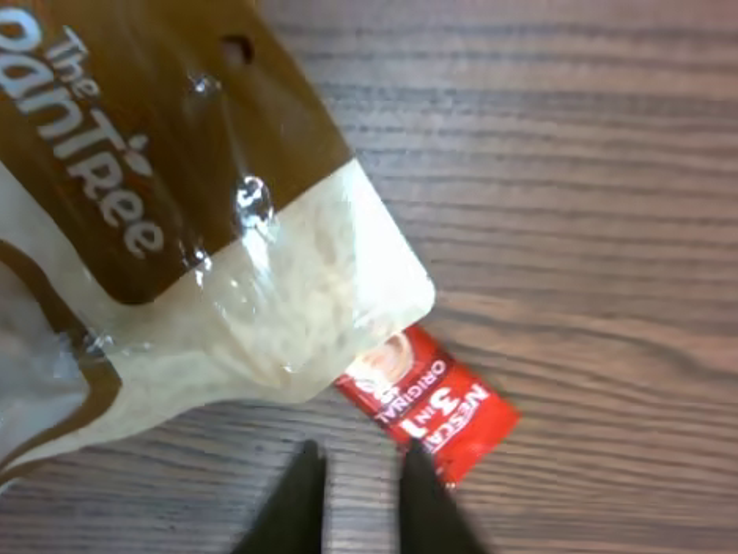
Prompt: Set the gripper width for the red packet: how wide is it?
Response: Best guess: 2.9 cm.

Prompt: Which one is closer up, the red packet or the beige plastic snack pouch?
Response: the beige plastic snack pouch

